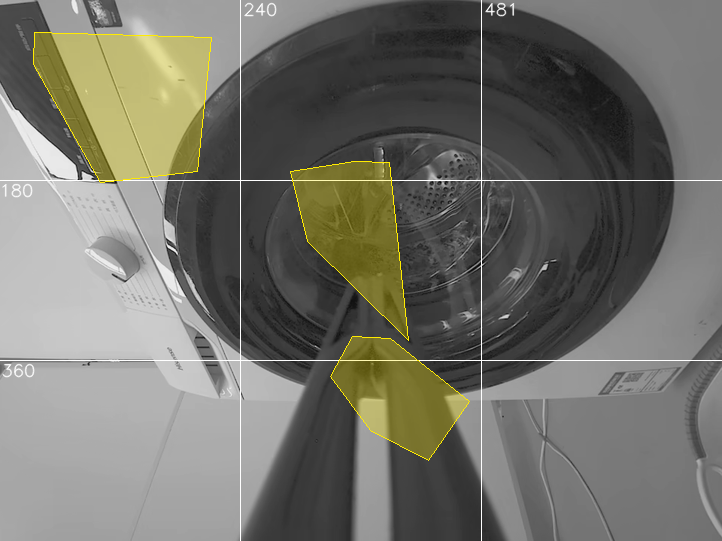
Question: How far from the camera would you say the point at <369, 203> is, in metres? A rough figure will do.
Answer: Approximately 0.42m

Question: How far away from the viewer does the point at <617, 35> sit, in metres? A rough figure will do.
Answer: Approximately 0.28m

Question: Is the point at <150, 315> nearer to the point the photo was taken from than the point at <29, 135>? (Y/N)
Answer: N

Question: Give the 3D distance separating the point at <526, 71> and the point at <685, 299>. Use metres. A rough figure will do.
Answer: Approximately 0.42m

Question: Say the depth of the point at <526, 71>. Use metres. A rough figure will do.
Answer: Approximately 0.26m

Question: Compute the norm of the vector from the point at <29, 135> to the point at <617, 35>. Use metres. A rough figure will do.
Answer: Approximately 0.53m

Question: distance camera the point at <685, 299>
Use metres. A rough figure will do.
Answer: Approximately 0.48m

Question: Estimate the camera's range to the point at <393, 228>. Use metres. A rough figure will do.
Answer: Approximately 0.45m

